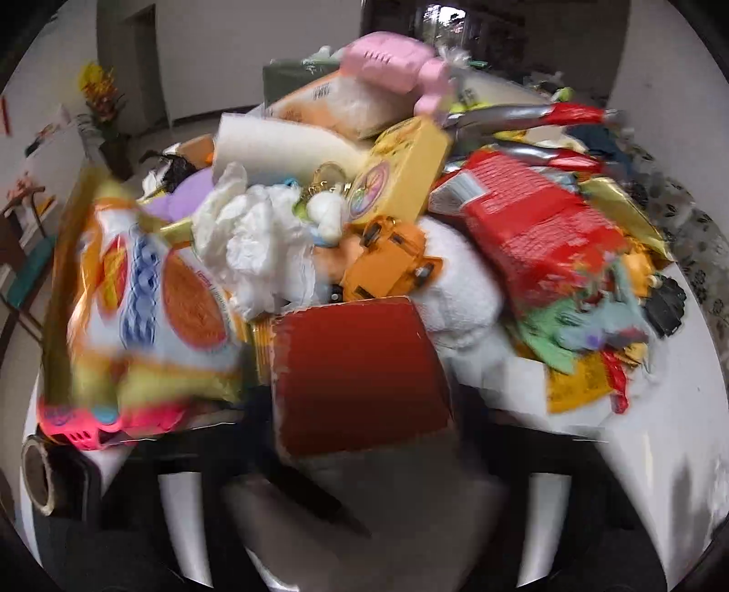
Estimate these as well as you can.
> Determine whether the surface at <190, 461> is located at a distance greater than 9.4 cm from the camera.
no
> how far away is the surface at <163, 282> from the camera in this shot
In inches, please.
2.8
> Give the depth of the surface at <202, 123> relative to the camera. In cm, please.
240.8
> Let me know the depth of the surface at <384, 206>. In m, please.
0.110
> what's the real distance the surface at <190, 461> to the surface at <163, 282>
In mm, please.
54
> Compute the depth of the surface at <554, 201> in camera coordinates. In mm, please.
98
